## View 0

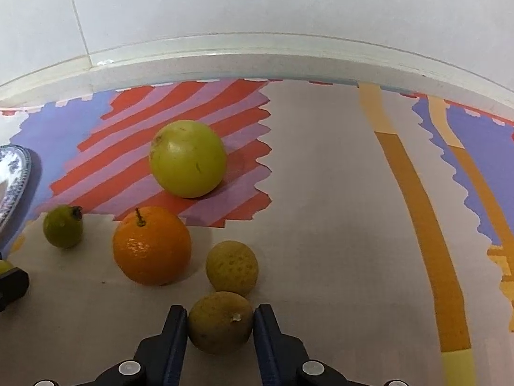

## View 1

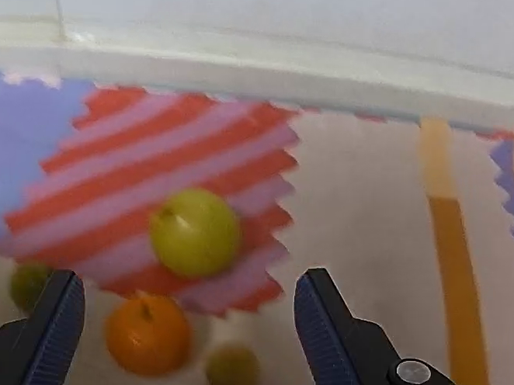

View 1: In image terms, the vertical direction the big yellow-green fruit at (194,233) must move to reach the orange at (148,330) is down.
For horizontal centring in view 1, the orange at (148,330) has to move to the right.
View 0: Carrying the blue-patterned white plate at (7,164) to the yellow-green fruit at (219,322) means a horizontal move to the right in the frame.
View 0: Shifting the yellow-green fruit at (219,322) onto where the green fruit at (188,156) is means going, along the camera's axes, 0.7 inches left, 3.1 inches up and 2.0 inches forward.
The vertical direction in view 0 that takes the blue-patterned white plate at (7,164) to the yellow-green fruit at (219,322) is down.
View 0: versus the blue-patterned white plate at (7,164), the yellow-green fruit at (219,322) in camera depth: closer
